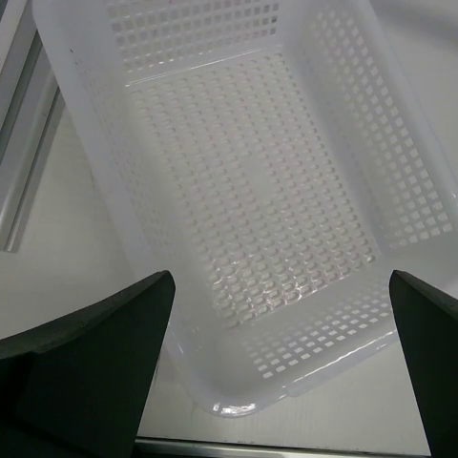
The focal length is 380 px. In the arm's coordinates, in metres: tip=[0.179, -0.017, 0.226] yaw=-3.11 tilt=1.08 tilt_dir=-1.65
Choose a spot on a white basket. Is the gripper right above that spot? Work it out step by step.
White basket: at (268, 164)
Going straight down, the gripper lands at: (235, 294)
Gap right in the picture ≈ 0.031 m
Gap up in the picture ≈ 0.133 m
Picture right, in the arm's axes = (cos(yaw), sin(yaw)) = (cos(-3.11), sin(-3.11)) = (-1.000, -0.032)
Picture up, in the arm's axes = (-sin(yaw), cos(yaw)) = (0.032, -1.000)
Move = gap right * picture right + gap up * picture up = 0.031 * (-1.000, -0.032) + 0.133 * (0.032, -1.000) = (-0.027, -0.134) m
Target = tip + move = (0.179, -0.017) + (-0.027, -0.134) = (0.152, -0.151) m
Length of the move = sqrt((-0.027)^2 + (-0.134)^2) = 0.137 m
Lined up (within 0.02 m)? 0.137 >= 0.02, so no
